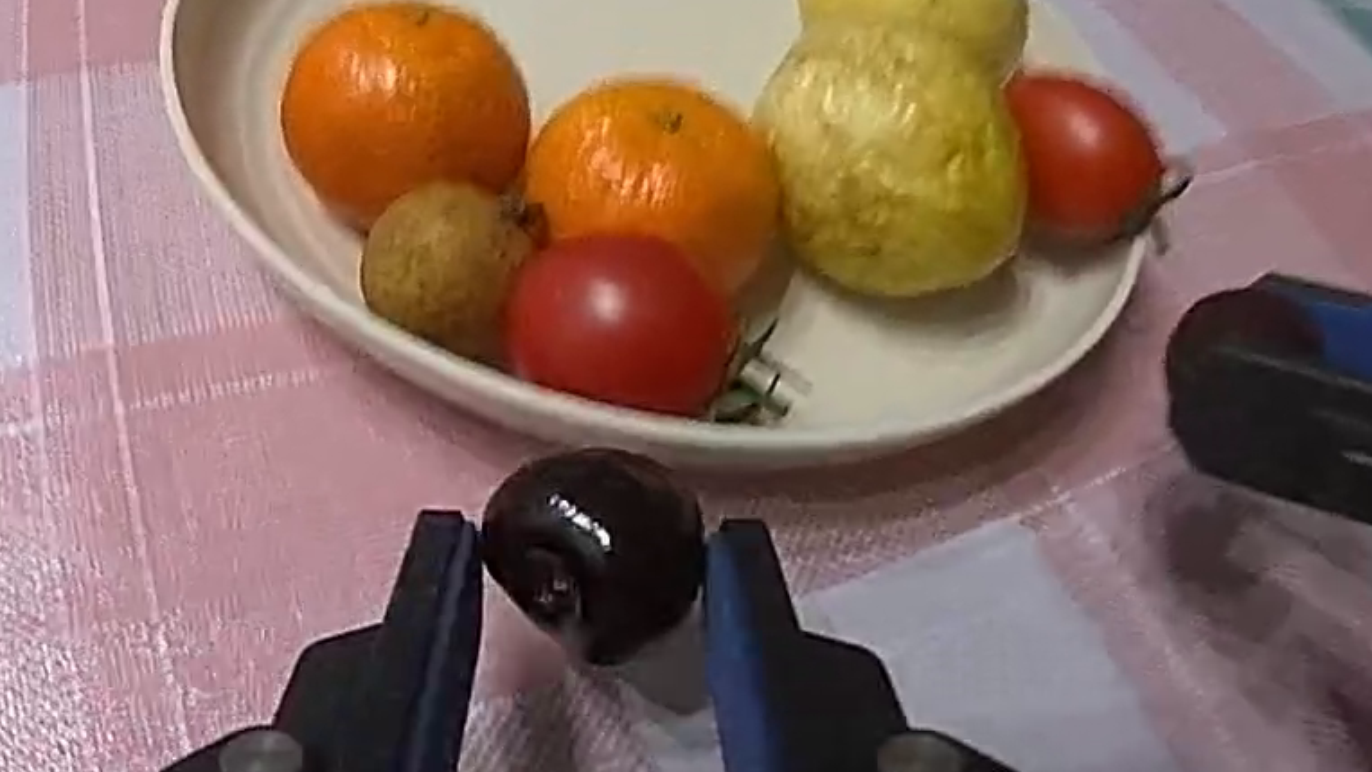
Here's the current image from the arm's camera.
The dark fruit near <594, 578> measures 25 mm across.
